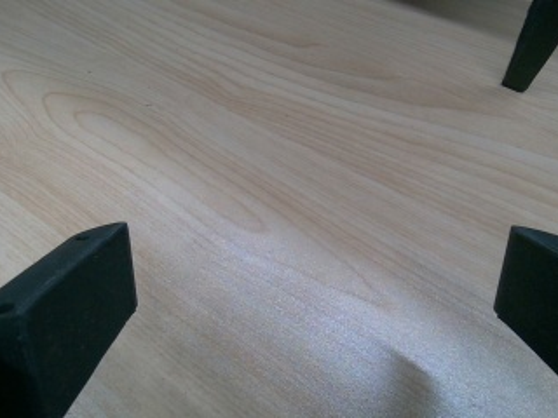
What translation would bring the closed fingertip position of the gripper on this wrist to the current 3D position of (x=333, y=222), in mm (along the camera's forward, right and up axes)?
(90, 20, 0)

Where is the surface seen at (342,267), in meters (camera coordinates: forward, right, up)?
(0.185, 0.031, -0.029)

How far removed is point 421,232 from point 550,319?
4.80 inches

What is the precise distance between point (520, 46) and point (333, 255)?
22.9 centimetres

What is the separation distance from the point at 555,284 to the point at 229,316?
121mm

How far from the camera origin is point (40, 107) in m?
0.239

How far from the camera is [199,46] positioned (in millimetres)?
301

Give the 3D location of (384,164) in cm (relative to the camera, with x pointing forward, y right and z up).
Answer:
(23.3, 6.5, 2.7)

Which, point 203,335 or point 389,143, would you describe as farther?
point 389,143

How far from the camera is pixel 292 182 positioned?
218 millimetres

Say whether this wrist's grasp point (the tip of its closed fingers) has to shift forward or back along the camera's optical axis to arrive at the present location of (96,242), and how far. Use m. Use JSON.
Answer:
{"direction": "back", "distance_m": 0.032}

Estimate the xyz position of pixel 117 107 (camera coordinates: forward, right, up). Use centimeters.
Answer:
(24.5, -10.5, 6.6)

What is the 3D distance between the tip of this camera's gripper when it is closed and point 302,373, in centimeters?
7.3

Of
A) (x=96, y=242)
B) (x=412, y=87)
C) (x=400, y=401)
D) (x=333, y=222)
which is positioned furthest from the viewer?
(x=412, y=87)

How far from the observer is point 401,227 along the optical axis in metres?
0.204

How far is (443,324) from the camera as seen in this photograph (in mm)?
170

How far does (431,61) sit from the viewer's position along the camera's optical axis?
1.035 ft

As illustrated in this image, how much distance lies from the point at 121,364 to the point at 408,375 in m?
0.116

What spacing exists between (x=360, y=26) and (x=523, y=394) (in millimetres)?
310

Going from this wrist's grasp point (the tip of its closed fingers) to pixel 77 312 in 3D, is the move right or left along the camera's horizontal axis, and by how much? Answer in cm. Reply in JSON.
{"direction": "left", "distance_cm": 4.8}

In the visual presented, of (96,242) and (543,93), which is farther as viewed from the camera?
(543,93)

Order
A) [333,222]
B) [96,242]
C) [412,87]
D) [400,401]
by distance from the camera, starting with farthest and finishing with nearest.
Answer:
[412,87]
[333,222]
[400,401]
[96,242]

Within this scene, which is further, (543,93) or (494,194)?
(543,93)

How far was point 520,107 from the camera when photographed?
0.282 meters

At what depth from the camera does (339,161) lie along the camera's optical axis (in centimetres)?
23.2

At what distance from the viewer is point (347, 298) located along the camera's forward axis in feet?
0.575

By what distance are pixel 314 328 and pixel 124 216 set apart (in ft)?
0.359
